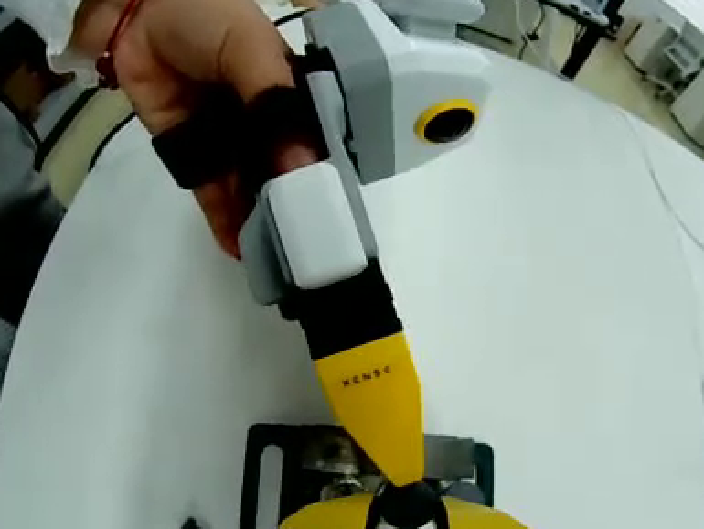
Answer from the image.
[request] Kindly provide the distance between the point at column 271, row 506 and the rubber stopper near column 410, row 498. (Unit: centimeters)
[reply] roughly 9.8 cm
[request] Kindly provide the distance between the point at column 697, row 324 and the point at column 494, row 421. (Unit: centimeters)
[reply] roughly 28.2 cm
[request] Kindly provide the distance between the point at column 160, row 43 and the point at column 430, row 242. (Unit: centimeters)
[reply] roughly 21.1 cm
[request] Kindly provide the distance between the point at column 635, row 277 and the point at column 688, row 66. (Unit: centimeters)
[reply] roughly 404.6 cm
